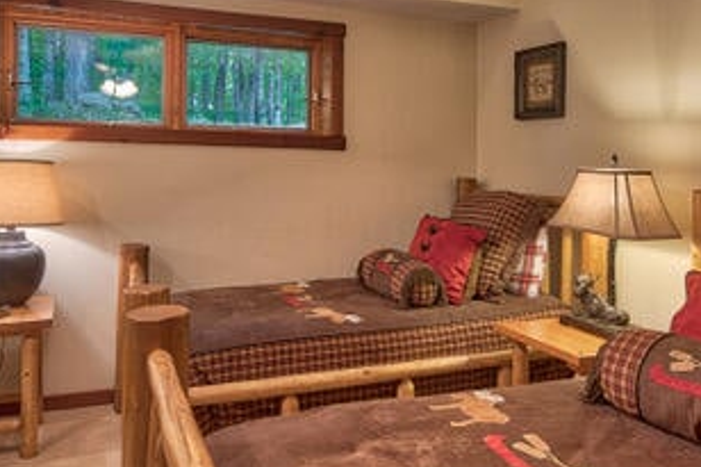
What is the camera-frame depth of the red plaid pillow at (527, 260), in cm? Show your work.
Edges: (539, 228), (526, 297)
Actual size across the view: about 35.7 cm
Size in the image = sqrt((539 - 526)^2 + (297 - 228)^2) = 70 px
Focal length: about 630 px
Distance from the camera = focal length * actual size / size in the image = 630 * 35.7 / 70 = 321.3 cm
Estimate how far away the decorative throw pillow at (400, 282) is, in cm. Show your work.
Edges: (360, 259), (444, 301)
Actual size across the view: about 42.0 cm
Size in the image = sqrt((444 - 360)^2 + (301 - 259)^2) = 94 px
Distance from the camera = focal length * actual size / size in the image = 630 * 42.0 / 94 = 281.5 cm
